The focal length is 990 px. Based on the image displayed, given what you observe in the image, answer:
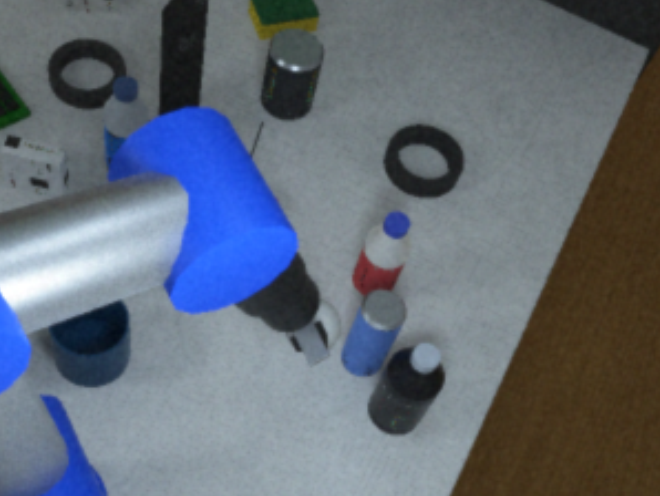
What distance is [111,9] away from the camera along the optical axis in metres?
1.46

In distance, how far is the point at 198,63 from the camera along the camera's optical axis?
1295 mm

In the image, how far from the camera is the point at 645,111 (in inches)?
108.61

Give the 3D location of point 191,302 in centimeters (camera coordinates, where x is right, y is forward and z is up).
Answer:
(-10.5, 74.8, -4.1)

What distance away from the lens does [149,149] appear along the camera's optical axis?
0.73 metres

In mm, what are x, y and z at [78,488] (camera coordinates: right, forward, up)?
(-234, 899, -223)

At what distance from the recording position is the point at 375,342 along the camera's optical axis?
113.7cm

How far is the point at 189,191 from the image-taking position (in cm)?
71.4

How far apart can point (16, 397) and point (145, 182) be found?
186 mm

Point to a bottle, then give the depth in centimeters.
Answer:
[406,388], 109.5 centimeters

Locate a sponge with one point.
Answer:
[282, 12]

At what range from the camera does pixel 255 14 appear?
1474mm

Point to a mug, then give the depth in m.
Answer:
(94, 339), 1.181 m

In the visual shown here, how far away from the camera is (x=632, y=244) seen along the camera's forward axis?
2.51m
